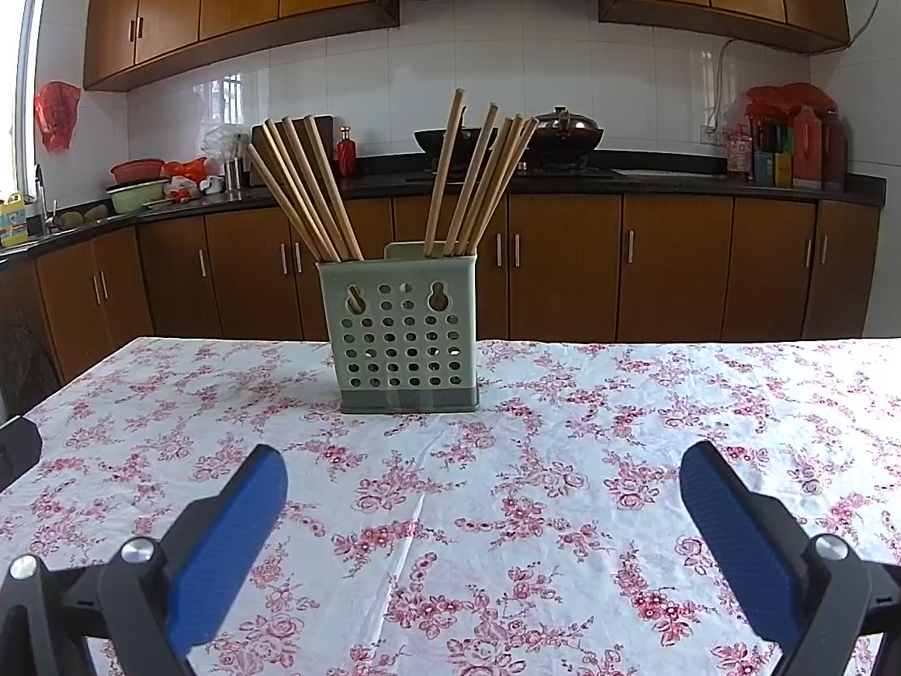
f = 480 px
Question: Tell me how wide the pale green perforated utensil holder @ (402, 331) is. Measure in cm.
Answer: 12.4cm

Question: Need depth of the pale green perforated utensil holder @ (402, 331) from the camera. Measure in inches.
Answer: 15.3in

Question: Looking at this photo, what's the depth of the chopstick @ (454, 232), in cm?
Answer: 35.3cm

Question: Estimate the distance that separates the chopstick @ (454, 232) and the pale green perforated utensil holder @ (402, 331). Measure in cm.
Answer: 9.4cm

